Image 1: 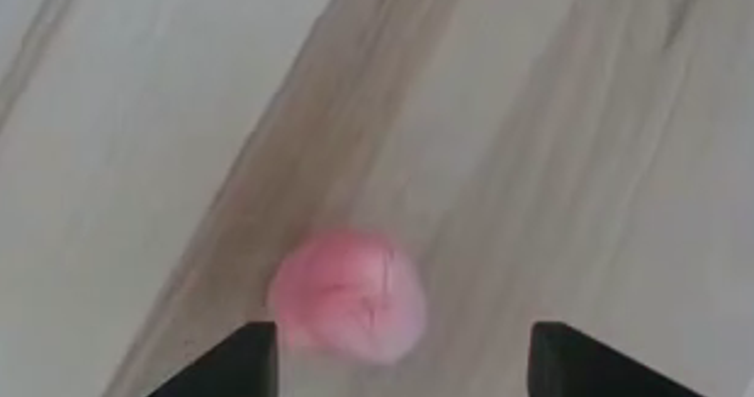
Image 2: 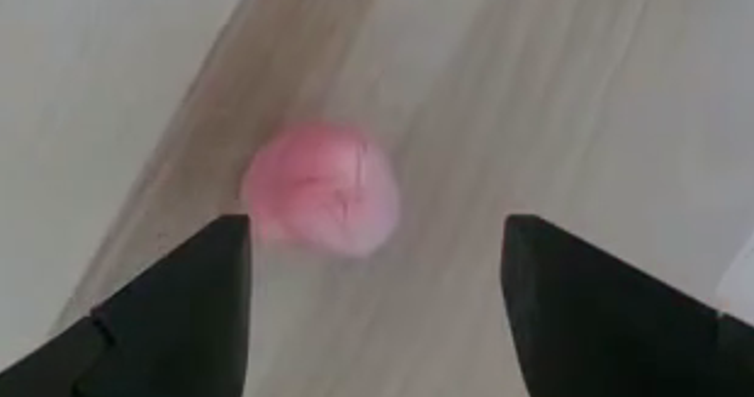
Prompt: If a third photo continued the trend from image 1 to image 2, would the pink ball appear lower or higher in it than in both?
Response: higher

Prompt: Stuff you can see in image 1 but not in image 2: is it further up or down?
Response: up

